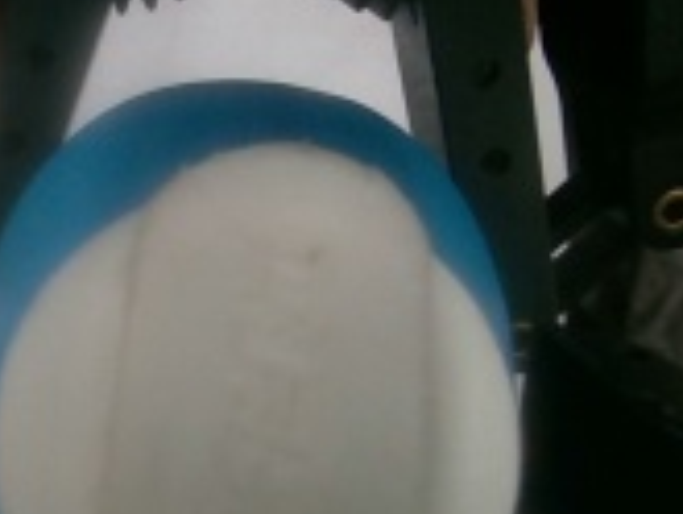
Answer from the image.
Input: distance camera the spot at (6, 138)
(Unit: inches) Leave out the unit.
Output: 3.1
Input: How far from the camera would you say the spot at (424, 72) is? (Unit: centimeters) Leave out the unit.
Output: 8.6
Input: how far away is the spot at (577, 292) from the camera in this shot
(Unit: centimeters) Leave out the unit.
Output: 10.3
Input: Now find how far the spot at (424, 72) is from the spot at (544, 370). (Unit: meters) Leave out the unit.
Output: 0.048
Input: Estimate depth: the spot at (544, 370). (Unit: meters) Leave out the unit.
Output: 0.119
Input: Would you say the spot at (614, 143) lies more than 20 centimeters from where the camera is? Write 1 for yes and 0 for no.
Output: 0
